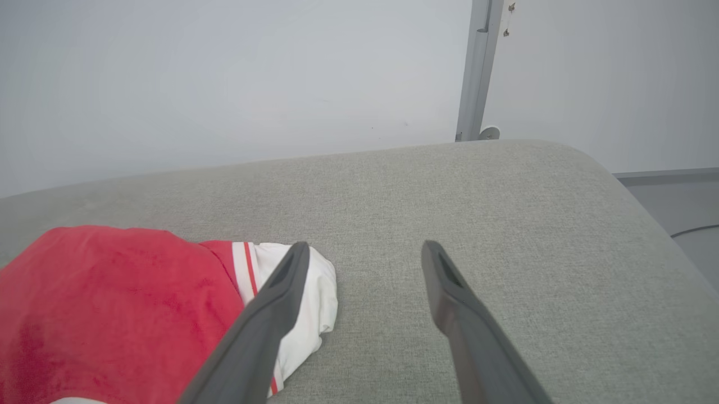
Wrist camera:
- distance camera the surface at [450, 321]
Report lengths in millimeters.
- About 78 millimetres.
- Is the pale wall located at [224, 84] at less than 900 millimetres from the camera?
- yes
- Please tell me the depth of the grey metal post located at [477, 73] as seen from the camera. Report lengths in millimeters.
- The depth is 502 millimetres.
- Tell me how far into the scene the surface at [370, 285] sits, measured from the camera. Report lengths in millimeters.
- 241 millimetres from the camera.
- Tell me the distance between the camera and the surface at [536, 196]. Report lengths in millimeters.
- That's 306 millimetres.
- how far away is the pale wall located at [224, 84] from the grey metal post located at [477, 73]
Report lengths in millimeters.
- approx 453 millimetres
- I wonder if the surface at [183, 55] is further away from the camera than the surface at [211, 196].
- yes
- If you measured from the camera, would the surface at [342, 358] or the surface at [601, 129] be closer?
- It looks like the surface at [342, 358] is nearer.
